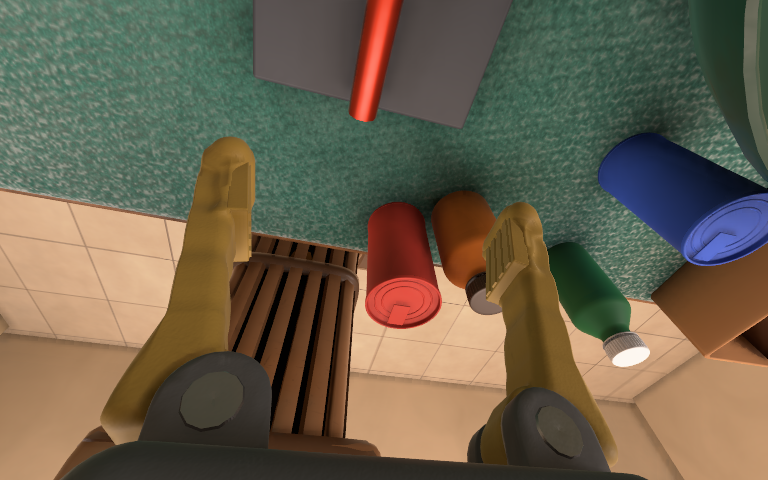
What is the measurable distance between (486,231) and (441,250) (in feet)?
0.14

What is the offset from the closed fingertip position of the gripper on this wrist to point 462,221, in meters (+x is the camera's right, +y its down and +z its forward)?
(0.069, 0.001, 0.139)

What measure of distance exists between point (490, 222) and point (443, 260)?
5.2 centimetres

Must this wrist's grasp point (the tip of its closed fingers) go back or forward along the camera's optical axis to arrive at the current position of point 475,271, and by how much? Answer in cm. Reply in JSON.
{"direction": "forward", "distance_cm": 11.3}

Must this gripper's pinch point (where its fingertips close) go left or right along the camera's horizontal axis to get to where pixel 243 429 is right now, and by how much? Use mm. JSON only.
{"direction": "left", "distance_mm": 21}

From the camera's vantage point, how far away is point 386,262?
25.4cm

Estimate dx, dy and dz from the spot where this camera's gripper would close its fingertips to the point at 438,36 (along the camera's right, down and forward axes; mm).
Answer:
(37, -118, 76)

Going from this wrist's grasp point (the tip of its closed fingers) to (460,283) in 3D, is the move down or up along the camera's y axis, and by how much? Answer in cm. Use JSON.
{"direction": "down", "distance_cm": 5.3}

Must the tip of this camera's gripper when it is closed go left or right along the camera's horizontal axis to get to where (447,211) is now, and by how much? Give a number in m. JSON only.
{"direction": "right", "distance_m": 0.060}

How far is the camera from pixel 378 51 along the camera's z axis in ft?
0.60

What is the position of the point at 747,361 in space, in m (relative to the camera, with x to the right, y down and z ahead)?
(0.407, 0.136, 0.355)

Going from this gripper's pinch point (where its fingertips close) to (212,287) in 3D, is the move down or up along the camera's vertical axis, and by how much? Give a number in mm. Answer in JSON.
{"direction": "down", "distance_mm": 27}

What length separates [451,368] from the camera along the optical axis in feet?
6.04

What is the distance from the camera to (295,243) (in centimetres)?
69.6

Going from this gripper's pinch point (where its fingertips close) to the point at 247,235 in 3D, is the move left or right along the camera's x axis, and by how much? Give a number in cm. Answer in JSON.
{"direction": "left", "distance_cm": 4.1}

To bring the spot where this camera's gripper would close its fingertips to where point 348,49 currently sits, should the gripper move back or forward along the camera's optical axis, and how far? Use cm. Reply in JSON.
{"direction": "forward", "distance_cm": 8.0}

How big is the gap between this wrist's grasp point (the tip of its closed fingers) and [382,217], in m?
0.17

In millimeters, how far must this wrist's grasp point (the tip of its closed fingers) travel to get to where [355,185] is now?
181

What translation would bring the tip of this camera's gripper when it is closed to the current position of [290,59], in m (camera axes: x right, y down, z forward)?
(-0.063, -0.107, 0.083)

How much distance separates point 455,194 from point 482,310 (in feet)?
0.39
